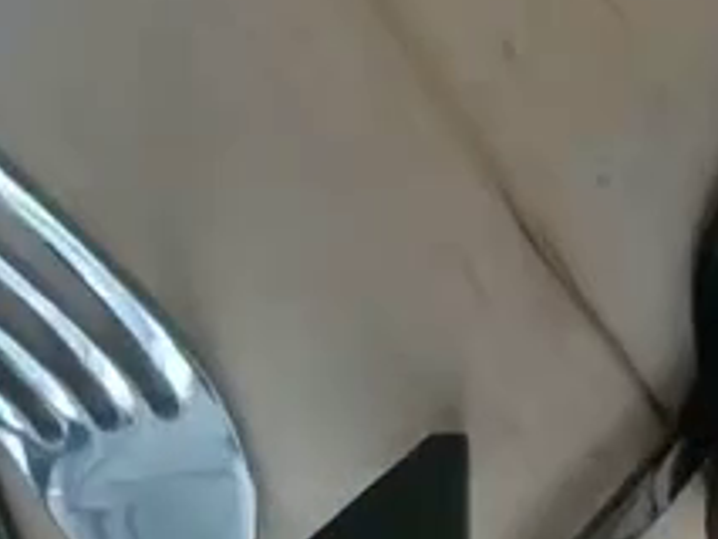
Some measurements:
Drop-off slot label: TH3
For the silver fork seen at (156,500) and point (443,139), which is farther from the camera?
The silver fork seen at (156,500).
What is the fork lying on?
A flat surface with a dark line
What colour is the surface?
The surface is a greyish beige.
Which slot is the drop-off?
The drop-off slot is TH3.
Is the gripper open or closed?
Can't tell from this view
